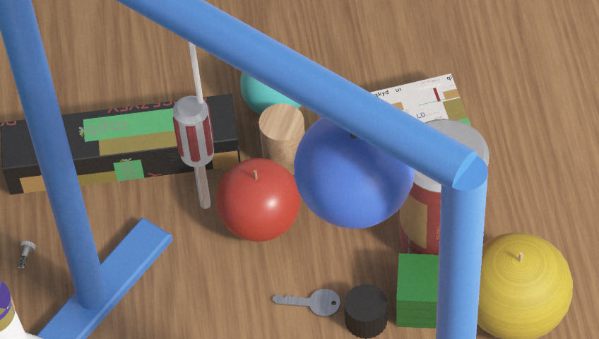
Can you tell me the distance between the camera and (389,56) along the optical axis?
1.575 metres

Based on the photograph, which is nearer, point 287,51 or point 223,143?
point 287,51

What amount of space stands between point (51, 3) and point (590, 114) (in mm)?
476

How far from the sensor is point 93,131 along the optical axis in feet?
4.913

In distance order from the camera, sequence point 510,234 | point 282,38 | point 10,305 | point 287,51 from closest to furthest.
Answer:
point 287,51, point 10,305, point 510,234, point 282,38

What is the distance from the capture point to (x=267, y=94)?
1.503m

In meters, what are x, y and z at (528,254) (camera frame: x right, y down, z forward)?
(0.169, 0.063, 1.373)

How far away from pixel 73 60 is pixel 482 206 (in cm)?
69.6

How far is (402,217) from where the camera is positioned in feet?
4.674

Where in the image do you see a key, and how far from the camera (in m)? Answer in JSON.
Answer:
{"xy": [314, 302], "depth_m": 1.442}

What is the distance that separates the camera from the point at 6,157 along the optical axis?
148.7 cm

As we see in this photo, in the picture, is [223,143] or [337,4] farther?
[337,4]

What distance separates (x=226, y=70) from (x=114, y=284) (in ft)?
0.754

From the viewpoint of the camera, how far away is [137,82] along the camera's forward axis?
1.572 meters

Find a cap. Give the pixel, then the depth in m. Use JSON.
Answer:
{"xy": [366, 311], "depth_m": 1.409}

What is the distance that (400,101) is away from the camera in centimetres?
151.1

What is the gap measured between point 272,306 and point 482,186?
520 mm

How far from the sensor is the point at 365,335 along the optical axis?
4.664 feet

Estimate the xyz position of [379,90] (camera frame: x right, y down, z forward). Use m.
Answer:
(0.065, -0.064, 1.518)
